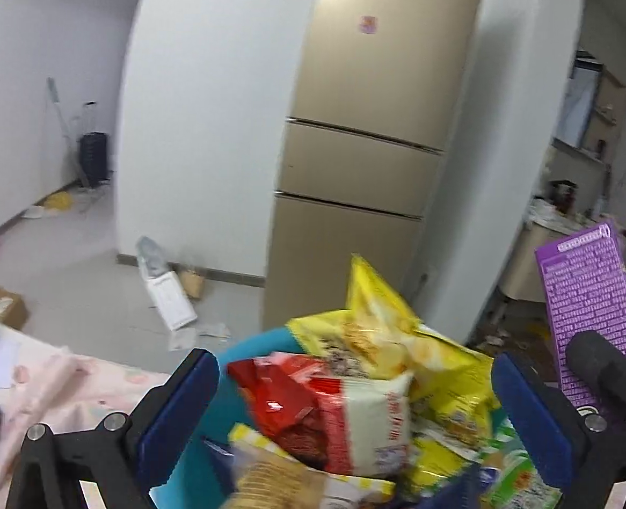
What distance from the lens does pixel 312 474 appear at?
158 millimetres

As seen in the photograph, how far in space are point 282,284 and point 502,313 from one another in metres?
1.461

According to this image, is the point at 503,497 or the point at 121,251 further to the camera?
the point at 121,251

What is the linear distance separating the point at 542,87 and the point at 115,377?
1.495m

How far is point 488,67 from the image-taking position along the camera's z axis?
1.144 m

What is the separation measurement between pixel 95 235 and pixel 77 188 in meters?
1.080

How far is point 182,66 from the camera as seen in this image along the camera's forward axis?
1304 mm

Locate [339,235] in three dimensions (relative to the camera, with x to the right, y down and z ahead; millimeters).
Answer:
(92, -65, 1149)

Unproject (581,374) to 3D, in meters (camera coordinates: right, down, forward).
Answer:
(0.095, 0.044, 0.083)

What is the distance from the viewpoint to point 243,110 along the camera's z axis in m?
1.422

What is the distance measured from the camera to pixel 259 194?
161.4 centimetres

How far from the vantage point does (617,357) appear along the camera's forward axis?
7.2cm

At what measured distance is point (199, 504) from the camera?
0.545 ft

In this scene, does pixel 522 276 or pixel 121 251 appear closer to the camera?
pixel 522 276

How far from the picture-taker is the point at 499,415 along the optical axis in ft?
0.870

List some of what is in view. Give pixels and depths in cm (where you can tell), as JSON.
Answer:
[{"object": "yellow bag", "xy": [383, 340], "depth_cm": 23.4}, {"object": "red-and-white packet", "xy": [346, 409], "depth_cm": 20.8}, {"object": "cracker pack", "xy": [276, 501], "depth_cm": 13.5}, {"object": "teal basket", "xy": [249, 350], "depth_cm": 29.3}, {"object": "gold refrigerator", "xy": [378, 109], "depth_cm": 94.5}, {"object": "pink patterned cloth", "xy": [61, 377]}]

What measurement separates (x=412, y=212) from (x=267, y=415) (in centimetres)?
99.4

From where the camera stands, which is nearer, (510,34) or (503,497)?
(503,497)
